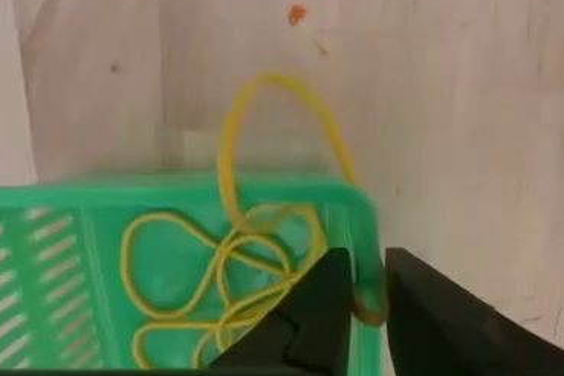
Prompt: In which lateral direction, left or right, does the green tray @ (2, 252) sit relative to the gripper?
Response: left

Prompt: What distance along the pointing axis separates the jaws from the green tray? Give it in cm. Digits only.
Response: 3.6

